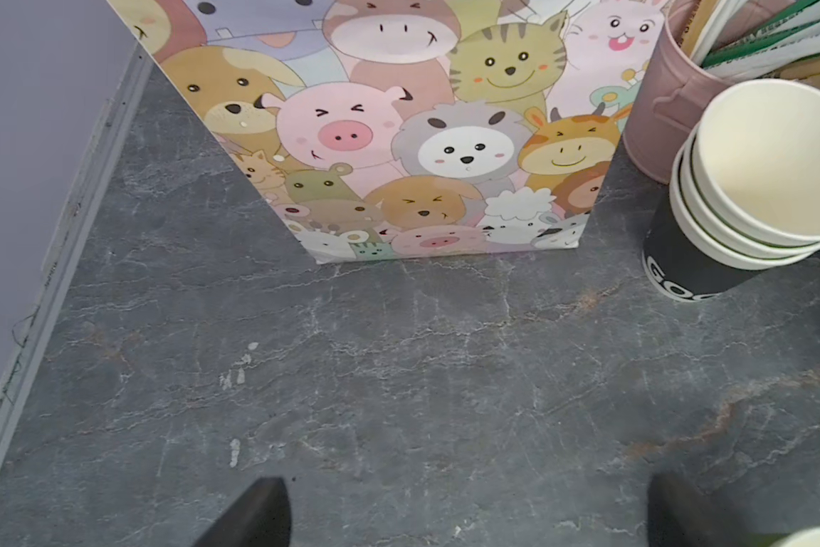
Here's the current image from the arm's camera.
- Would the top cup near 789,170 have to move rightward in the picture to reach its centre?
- no
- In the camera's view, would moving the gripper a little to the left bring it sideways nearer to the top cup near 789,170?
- no
